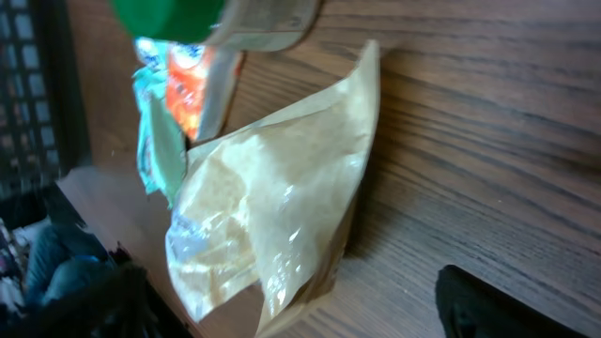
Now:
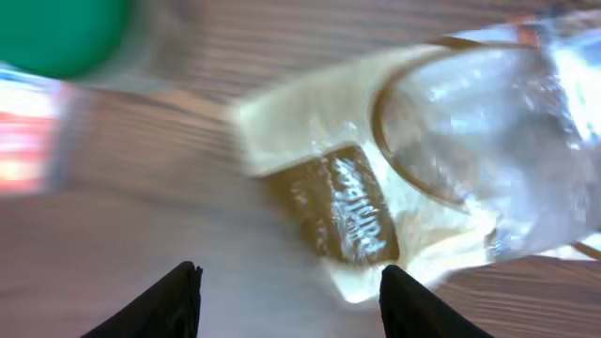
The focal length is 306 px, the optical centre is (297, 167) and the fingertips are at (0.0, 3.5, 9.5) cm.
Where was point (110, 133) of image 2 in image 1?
[248, 89]
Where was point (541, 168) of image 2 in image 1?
out of view
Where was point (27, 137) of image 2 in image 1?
[189, 93]
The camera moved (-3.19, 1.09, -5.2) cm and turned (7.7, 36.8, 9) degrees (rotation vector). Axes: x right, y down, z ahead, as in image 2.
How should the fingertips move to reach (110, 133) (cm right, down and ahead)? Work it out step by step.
Same point in image 1: (248, 89)
Lens distortion: small
With the camera's turn undone = (248, 89) rotated by (-7.7, -36.8, -9) degrees = (-28, 141)
Shift in x = -28 − 110 = -138 px
Pixels from centre = -28 − 297 = -325 px
Depth = (focal length × move right − pixels from centre × move ahead) / shift = (306 × (-3.19) − (-325) × (-5.2)) / (-138) = (-976.14 − 1690) / (-138) = -2666.14 / (-138) = 19.3 cm
Right of the camera ≈ -12.0 cm
Down from the camera ≈ -2.2 cm
From the fingertips = (right, down, depth) − fingertips = (-12.0, -2.2, 19.3) − (0.0, 3.5, 9.5) = (-12.0, -5.7, 9.8) cm
Is that point where the fingertips would close? no
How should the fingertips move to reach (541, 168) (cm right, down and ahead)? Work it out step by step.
Same point in image 1: out of view, so can't triangulate
Estimated depth ≈ 19.1 cm
Right of the camera ≈ 15.4 cm
Down from the camera ≈ 0.0 cm
From the fingertips = (right, down, depth) − fingertips = (15.4, 0.0, 19.1) − (0.0, 3.5, 9.5) = (15.4, -3.5, 9.6) cm
Is that point where the fingertips would close? no
